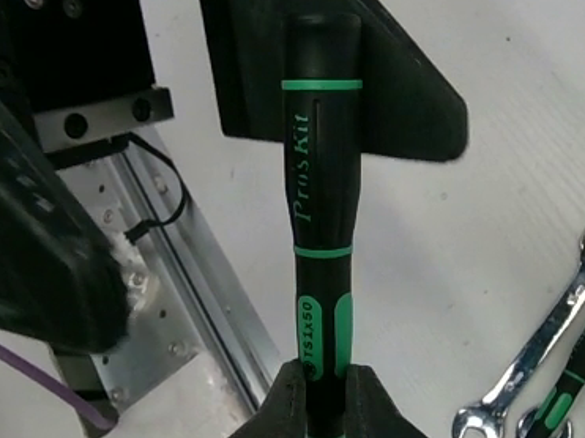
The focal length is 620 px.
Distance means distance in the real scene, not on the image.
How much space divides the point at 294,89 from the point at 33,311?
0.228ft

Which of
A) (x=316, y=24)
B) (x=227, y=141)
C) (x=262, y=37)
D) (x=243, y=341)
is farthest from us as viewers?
(x=227, y=141)

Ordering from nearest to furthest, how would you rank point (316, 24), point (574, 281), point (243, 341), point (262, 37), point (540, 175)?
point (316, 24)
point (262, 37)
point (574, 281)
point (540, 175)
point (243, 341)

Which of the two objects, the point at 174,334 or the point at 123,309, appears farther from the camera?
the point at 174,334

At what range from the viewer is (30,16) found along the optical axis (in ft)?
0.512

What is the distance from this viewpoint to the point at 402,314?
14.79 inches

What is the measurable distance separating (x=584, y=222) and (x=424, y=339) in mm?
113

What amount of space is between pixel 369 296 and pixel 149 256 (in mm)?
171

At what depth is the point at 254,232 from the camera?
17.26 inches

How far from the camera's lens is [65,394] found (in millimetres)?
461

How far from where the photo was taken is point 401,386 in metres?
0.364

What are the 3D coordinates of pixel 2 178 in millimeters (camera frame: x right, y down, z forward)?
(-34, -5, 77)

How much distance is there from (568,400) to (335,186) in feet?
0.823

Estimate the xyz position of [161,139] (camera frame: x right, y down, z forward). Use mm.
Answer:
(-100, -60, 495)

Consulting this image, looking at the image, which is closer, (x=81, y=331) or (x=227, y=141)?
(x=81, y=331)

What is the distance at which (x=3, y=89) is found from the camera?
14.1 centimetres

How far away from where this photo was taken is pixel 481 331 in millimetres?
351

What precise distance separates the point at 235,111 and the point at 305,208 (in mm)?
53

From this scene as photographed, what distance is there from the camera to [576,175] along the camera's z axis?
349 millimetres

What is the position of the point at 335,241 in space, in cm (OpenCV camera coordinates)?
(0.9, 0.5, 13.4)

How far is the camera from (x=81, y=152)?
169mm

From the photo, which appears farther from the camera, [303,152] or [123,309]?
[303,152]

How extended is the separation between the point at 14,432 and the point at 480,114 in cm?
42.3
